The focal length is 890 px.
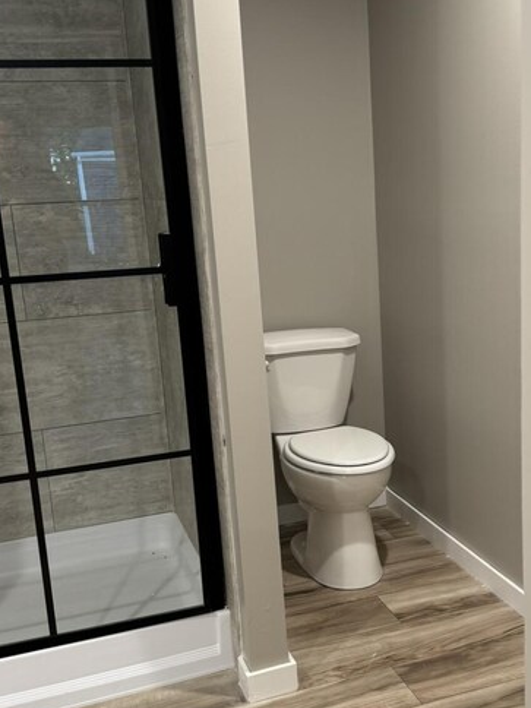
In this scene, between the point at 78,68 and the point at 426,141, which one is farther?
the point at 426,141

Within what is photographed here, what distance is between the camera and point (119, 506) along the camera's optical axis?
259 cm

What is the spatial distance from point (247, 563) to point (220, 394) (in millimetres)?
453

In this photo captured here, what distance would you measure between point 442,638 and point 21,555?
1248mm

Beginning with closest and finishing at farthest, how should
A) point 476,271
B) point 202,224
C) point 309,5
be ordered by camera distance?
point 202,224
point 476,271
point 309,5

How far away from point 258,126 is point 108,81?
1050 millimetres

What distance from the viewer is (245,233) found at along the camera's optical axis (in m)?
2.21

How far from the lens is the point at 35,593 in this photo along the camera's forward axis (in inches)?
100

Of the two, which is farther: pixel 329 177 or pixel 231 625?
pixel 329 177

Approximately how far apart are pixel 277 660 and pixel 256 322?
92 cm

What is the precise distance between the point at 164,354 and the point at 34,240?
456mm

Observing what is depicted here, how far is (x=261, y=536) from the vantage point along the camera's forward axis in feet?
7.66

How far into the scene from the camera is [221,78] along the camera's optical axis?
2.14 meters

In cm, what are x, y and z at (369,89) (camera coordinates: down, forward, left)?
(-101, 346, -40)

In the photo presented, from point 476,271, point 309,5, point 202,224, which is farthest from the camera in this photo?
point 309,5

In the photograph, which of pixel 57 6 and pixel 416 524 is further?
pixel 416 524

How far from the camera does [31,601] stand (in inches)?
100

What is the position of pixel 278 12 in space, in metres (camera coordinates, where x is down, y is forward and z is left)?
(-1.24, 3.31, -0.05)

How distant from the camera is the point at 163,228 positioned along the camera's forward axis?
2436mm

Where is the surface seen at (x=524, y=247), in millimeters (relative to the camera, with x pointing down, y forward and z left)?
(-124, 1033, -304)

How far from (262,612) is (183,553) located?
36cm

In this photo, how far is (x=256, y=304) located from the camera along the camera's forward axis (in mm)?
2254

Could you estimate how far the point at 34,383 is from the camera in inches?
97.7
